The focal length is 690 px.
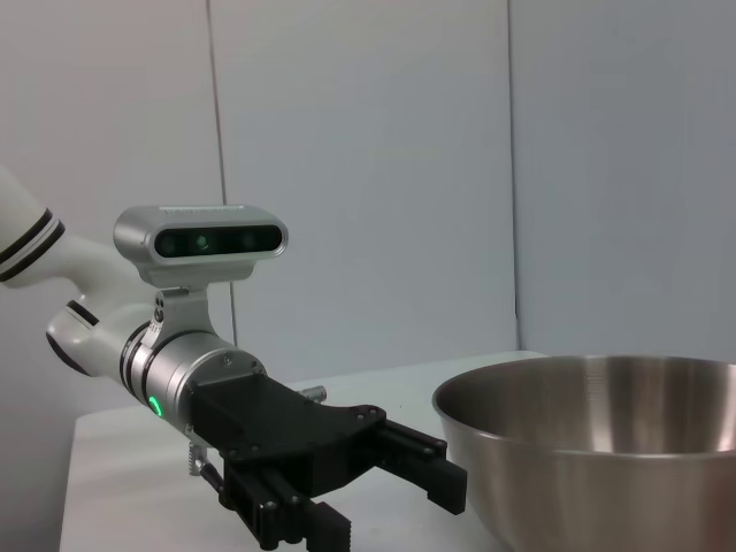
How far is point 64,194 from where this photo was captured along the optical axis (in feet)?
2.58

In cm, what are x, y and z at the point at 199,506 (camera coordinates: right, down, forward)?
(-13.4, 17.4, 53.4)

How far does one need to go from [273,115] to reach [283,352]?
298 mm

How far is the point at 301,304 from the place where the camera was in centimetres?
89.6

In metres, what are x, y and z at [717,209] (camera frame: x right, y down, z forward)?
(0.330, -0.066, 0.680)

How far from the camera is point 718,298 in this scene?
68.9cm

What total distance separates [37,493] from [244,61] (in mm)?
557

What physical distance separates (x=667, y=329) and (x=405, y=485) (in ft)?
1.21

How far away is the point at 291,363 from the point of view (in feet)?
2.95

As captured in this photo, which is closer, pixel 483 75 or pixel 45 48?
pixel 45 48

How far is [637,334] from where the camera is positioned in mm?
797

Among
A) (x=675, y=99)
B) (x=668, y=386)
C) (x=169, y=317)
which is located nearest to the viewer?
(x=169, y=317)

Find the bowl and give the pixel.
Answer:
(598, 450)

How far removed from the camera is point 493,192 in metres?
0.97

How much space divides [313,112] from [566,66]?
0.32m

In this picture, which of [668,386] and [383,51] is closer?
[668,386]

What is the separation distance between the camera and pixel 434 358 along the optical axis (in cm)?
96.9

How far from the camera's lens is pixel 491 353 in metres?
1.00
